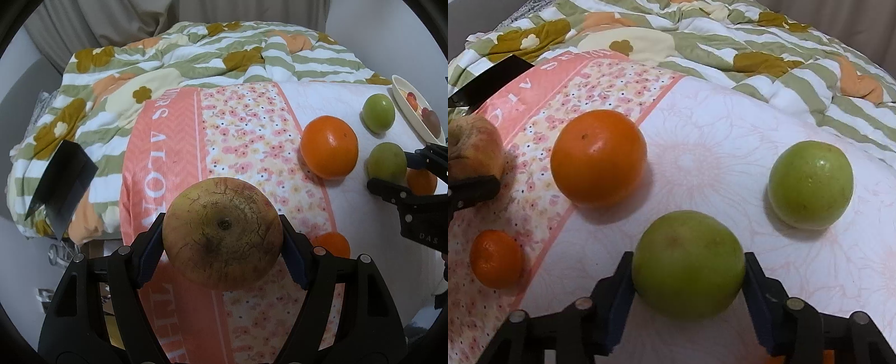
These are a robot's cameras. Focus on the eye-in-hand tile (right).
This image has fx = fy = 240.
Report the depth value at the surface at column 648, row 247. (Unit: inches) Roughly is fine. ~4 in
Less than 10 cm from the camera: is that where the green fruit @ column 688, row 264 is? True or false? True
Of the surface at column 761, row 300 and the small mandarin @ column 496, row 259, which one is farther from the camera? The small mandarin @ column 496, row 259
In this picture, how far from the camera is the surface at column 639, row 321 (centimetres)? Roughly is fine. ~11 cm
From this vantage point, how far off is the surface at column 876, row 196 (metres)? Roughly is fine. ~0.14 m
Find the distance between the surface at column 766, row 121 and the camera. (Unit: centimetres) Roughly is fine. ~18 cm
